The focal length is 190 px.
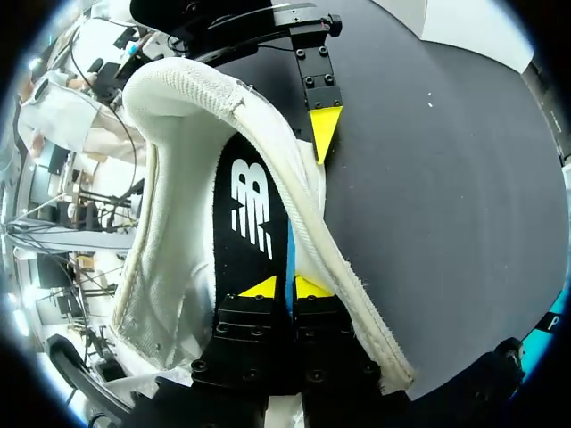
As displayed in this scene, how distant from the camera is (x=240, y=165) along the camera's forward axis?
0.108 m

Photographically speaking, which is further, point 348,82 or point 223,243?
point 348,82

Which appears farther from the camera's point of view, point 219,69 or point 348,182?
point 219,69

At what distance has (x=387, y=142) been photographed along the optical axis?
123 mm

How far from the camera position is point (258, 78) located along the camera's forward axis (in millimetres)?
170

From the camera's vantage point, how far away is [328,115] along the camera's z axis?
9.7 centimetres

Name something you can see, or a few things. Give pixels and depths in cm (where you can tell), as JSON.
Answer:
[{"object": "black insole", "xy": [248, 209], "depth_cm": 11.1}, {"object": "white collar", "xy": [178, 98]}]

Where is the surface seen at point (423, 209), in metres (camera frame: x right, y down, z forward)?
(0.098, 0.000, 0.109)

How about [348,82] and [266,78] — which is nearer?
[348,82]

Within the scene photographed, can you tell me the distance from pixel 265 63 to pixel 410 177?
195 mm

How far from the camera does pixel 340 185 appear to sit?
0.428 feet

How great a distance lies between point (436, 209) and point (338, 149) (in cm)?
8.8

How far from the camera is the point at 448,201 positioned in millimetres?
102

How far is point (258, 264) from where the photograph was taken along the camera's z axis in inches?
4.55

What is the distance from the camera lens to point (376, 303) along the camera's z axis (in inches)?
4.37

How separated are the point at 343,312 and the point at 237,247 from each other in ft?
0.241

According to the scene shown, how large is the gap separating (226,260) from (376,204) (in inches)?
4.26

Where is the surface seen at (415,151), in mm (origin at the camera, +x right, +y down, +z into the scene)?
(99, -45, 115)
